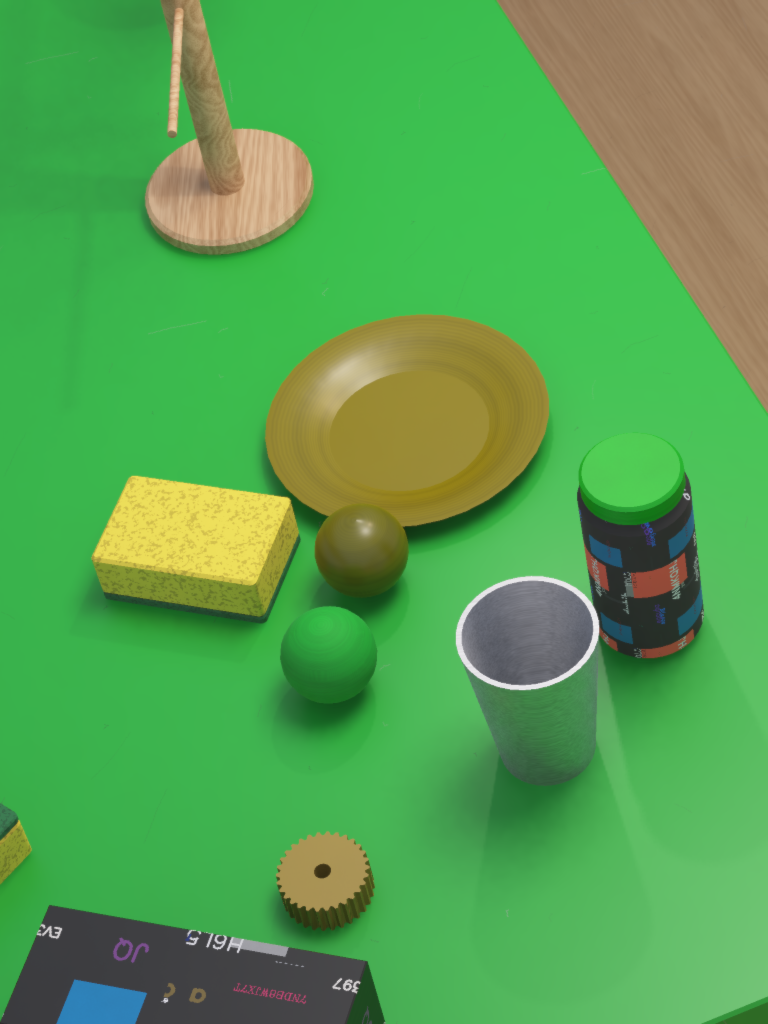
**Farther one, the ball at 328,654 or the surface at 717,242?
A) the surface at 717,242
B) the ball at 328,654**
A

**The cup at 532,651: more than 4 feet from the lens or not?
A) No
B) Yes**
B

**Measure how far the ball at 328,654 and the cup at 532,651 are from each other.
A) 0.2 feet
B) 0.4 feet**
B

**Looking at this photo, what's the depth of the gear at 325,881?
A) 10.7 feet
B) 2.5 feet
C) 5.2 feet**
C

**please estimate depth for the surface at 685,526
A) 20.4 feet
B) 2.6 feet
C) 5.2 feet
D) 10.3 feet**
C

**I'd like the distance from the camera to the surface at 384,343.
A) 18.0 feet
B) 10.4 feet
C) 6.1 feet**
C

